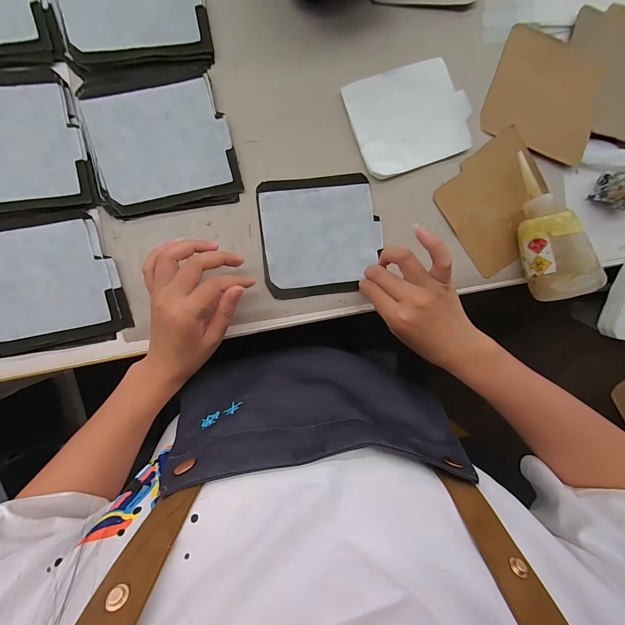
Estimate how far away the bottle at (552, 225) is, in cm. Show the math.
Opposite edges: (519, 151), (588, 294)
Actual size ≈ 18.2 cm
Size in pixels = √((588 − 519)² + (294 − 151)²) = 159 px
Focal length ≈ 310 px
Distance from the camera = focal length × actual size / size in pixels = 310 × 18.2 / 159 = 35.5 cm
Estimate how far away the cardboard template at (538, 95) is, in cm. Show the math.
Opposite edges: (568, 44), (529, 149)
Actual size ≈ 13.5 cm
Size in pixels = √((568 − 529)² + (149 − 44)²) = 112 px
Distance from the camera = focal length × actual size / size in pixels = 310 × 13.5 / 112 = 37.4 cm
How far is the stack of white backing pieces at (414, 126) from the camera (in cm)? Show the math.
Opposite edges: (354, 137), (468, 99)
Actual size ≈ 13.5 cm
Size in pixels = √((468 − 354)² + (137 − 99)²) = 120 px
Distance from the camera = focal length × actual size / size in pixels = 310 × 13.5 / 120 = 34.9 cm
